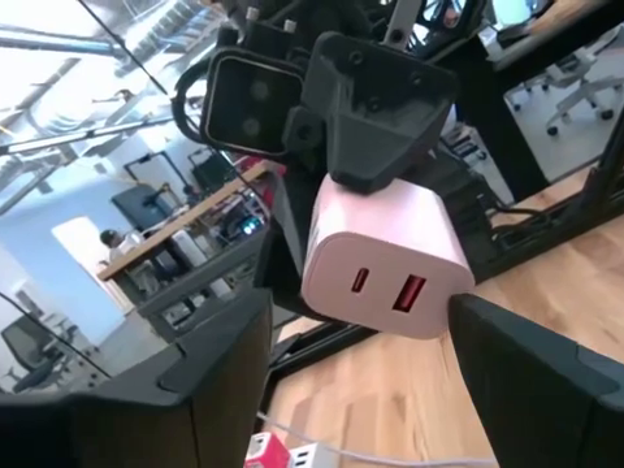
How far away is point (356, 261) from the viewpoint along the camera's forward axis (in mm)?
107

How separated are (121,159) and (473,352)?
490.5 centimetres

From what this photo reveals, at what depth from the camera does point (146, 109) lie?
4473 millimetres

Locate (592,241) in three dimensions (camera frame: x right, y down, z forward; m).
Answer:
(0.344, 0.009, 0.499)

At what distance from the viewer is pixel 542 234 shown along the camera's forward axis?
0.53 meters

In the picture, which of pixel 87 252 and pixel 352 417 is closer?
pixel 352 417

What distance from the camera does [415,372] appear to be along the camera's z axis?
496mm

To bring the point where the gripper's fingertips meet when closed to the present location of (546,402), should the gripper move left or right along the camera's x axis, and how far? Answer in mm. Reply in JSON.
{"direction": "right", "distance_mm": 24}

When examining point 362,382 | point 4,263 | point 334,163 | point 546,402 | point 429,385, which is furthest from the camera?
point 4,263

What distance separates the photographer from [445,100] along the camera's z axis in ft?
0.53

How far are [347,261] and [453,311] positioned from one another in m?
0.03

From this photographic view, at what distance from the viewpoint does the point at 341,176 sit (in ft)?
0.41

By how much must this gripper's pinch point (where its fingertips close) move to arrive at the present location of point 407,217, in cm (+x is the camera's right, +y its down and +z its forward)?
(1.2, -2.5, 0.9)

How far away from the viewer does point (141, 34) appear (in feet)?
13.02

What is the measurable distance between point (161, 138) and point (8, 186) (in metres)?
1.50

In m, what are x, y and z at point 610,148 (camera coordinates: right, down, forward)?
(0.344, -0.098, 0.469)

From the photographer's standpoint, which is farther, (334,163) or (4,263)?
(4,263)

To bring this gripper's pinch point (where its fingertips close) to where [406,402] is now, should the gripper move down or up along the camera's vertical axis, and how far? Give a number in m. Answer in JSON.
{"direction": "down", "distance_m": 0.167}

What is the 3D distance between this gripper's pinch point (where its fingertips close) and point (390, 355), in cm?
47.9

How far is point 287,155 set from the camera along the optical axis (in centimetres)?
21.3

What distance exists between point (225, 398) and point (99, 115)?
193.28 inches

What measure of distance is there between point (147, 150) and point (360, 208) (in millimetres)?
4837

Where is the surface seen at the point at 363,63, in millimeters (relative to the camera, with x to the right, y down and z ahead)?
(20, -66, 161)

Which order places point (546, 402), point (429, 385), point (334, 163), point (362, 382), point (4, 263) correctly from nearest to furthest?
point (546, 402) → point (334, 163) → point (429, 385) → point (362, 382) → point (4, 263)

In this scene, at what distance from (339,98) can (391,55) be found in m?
0.03

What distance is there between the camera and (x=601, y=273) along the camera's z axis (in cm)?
44.0

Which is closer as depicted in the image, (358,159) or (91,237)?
(358,159)
